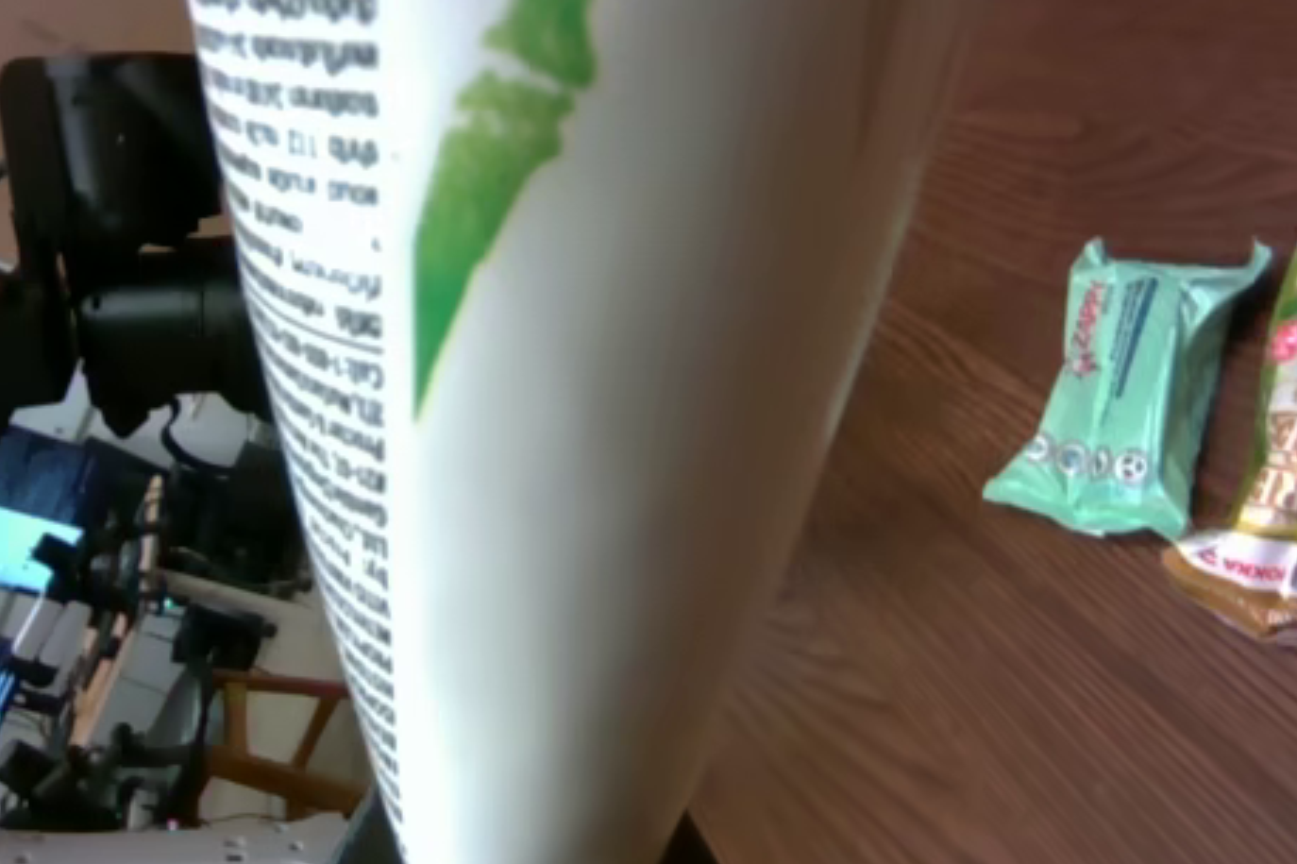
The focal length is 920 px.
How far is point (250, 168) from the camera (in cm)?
6.2
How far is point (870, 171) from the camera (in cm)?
6.1
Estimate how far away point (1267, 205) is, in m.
0.37
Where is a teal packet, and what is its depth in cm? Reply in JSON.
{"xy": [1105, 468], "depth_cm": 35.9}
